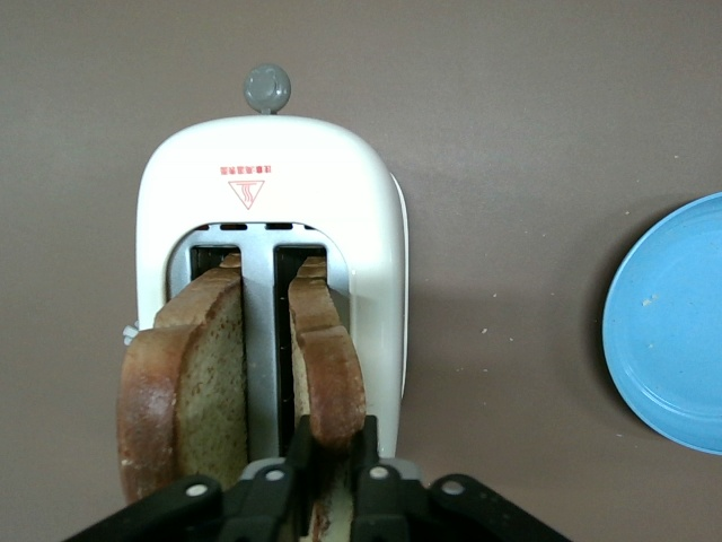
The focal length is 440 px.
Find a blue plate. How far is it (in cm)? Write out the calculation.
Position in the image: (662, 311)
Edge pixels: (662, 220), (662, 433)
Apparent size = 433 - 220 = 213 px
Physical size ≈ 16.4 cm
Depth = focal length * physical size / apparent size = 440 * 16.4 / 213 = 33.9 cm
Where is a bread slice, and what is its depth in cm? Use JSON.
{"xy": [182, 400], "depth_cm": 14.9}
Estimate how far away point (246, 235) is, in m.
0.205
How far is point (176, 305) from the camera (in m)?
0.173
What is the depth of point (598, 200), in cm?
33.7
